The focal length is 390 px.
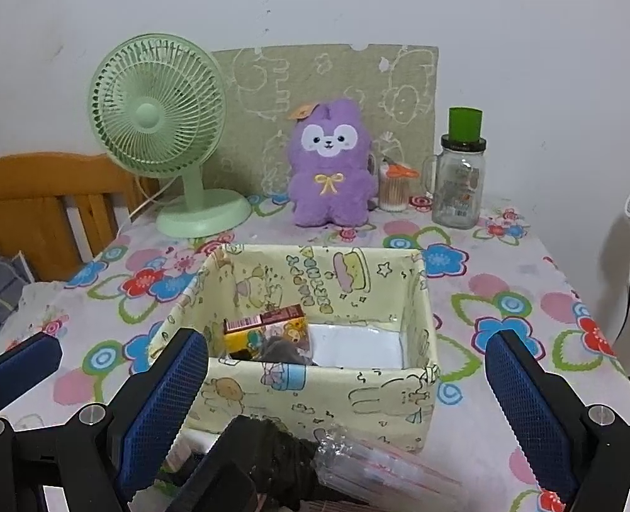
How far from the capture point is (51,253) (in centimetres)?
87.9

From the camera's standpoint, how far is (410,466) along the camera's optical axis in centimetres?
21.9

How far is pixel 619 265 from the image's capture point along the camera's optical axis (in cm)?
72.7

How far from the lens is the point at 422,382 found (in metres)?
0.221

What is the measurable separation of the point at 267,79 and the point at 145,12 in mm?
295

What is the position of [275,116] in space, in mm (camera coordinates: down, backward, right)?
(-255, -679, -76)

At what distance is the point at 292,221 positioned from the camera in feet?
2.107

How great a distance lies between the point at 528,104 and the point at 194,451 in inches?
28.70

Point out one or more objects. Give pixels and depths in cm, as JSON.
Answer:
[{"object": "fabric bin", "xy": [311, 395], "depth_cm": 23.6}, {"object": "worktop", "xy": [506, 251], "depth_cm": 51.8}]

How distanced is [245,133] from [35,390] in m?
0.563

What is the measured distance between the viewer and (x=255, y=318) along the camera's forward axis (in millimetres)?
335

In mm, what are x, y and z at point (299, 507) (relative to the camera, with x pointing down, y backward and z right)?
(178, -232, -14)

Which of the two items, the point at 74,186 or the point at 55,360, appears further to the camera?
the point at 74,186

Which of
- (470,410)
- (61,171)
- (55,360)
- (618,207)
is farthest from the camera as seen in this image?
(61,171)

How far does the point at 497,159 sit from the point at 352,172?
0.298 meters

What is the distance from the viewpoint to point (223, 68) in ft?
2.105

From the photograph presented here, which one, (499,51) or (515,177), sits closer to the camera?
(499,51)

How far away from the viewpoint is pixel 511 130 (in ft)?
2.065
